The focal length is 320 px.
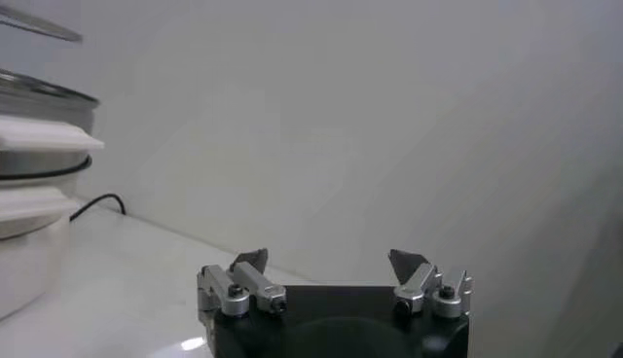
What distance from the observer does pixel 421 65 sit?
52.6cm

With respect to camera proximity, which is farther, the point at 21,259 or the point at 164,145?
the point at 164,145

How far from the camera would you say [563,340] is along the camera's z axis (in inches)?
20.96

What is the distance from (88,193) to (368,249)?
1.846ft

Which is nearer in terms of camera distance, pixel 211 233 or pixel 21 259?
pixel 21 259

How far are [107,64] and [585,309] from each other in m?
0.959

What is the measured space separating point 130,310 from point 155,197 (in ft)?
0.971

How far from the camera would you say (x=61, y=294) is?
0.357m

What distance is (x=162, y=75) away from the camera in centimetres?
60.0

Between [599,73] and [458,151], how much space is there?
0.762 feet

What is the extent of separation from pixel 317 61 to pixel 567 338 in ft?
2.068

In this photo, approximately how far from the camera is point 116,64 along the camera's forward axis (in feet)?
2.002

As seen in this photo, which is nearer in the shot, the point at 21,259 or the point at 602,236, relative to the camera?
the point at 21,259

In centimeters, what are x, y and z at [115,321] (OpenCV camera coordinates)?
(-21.5, 15.2, 34.0)

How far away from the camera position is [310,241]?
1.903ft

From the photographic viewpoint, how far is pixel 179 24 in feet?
1.932

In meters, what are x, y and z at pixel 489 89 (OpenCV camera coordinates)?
(0.281, -0.148, 0.512)

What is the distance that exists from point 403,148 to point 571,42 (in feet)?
0.972

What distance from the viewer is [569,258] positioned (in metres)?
0.518

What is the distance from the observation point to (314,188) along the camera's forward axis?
22.51 inches

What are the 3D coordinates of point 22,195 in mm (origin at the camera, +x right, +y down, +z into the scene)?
(-236, 12, 255)
